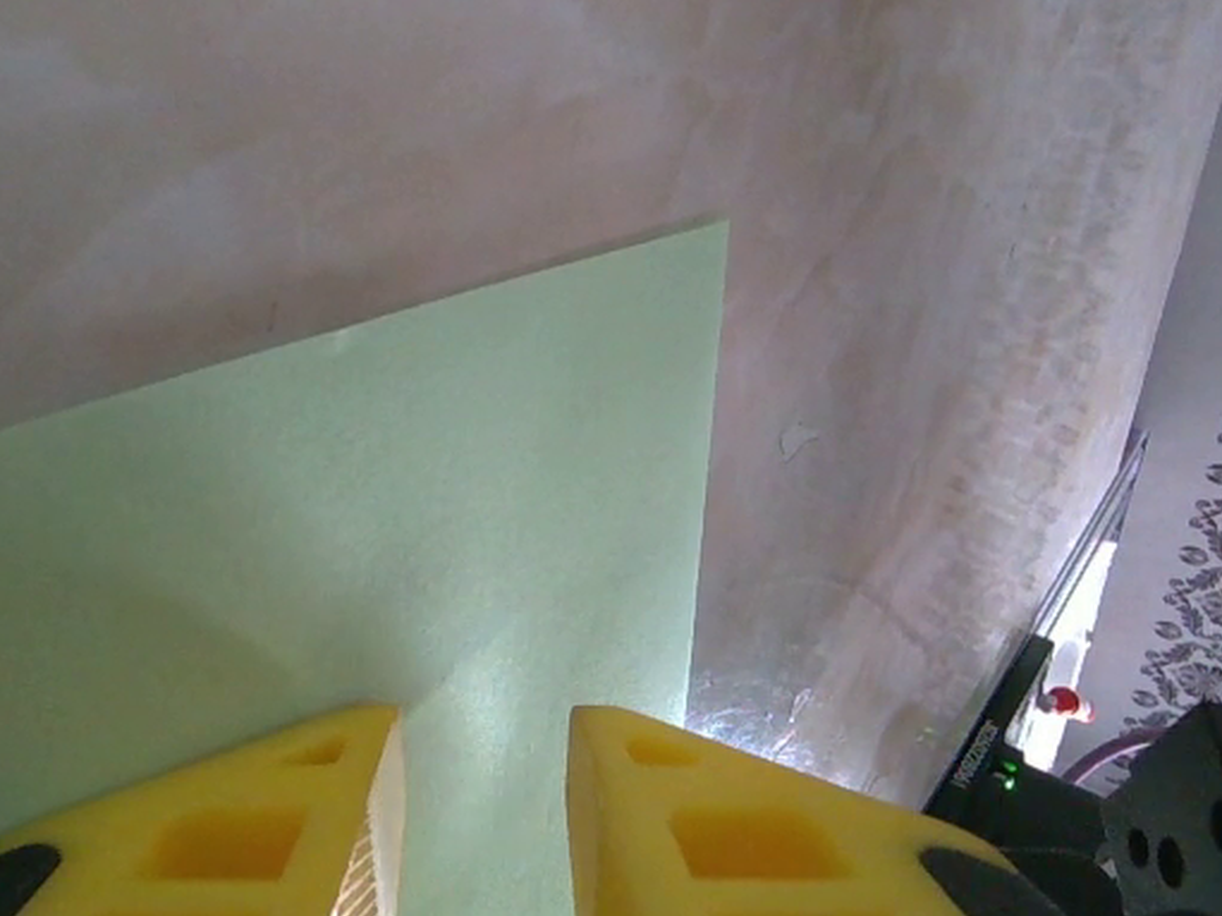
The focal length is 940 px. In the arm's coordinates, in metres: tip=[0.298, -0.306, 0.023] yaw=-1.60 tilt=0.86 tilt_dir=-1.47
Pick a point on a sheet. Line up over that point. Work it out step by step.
Sheet: pixel (326, 520)
Going straight down, the gripper lands at: (419, 711)
Error right in the picture ≈ -0.011 m
Error up in the picture ≈ 0.028 m
Picture right, in the arm's axes = (cos(yaw), sin(yaw)) = (cos(-1.60), sin(-1.60)) = (-0.029, -1.000)
Picture up, in the arm's axes = (-sin(yaw), cos(yaw)) = (1.000, -0.029)
Move = error right · picture right + error up · picture up = -0.011 · (-0.029, -1.000) + 0.028 · (1.000, -0.029) = (0.028, 0.010) m
Goal = tip + move = (0.298, -0.306) + (0.028, 0.010) = (0.326, -0.296) m
Distance to move = √(0.028² + 0.010²) = 0.030 m
Lined up before moving (within 0.02 m)? 0.030 ≥ 0.02, so no
